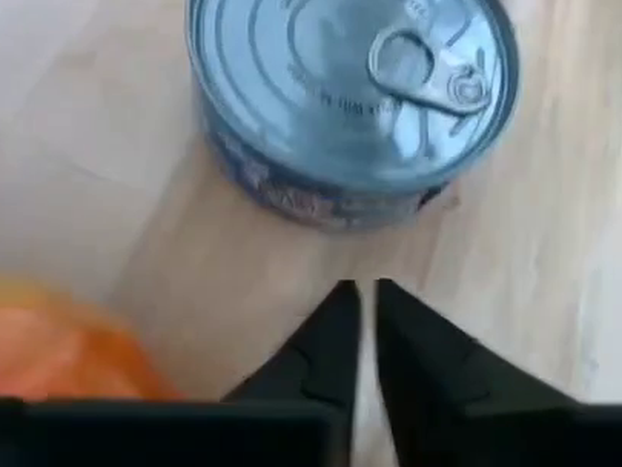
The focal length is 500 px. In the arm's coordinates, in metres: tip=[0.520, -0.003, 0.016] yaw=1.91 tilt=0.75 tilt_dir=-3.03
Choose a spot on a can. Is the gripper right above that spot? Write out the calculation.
Can: at (355, 77)
Where the gripper would land: (340, 318)
Error right in the picture: about -0.007 m (as if seen from straight overhead; perspective puts the point's pixel right of the landing spot)
Error up in the picture: about 0.044 m
Picture right, in the arm's axes = (cos(yaw), sin(yaw)) = (cos(1.91), sin(1.91)) = (-0.333, 0.943)
Picture up, in the arm's axes = (-sin(yaw), cos(yaw)) = (-0.943, -0.333)
Move = error right * picture right + error up * picture up = -0.007 * (-0.333, 0.943) + 0.044 * (-0.943, -0.333) = (-0.039, -0.021) m
Goal = tip + move = (0.520, -0.003) + (-0.039, -0.021) = (0.481, -0.024) m
Length of the move = sqrt((-0.039)^2 + (-0.021)^2) = 0.044 m
Lined up (within 0.02 m)? 0.044 >= 0.02, so no
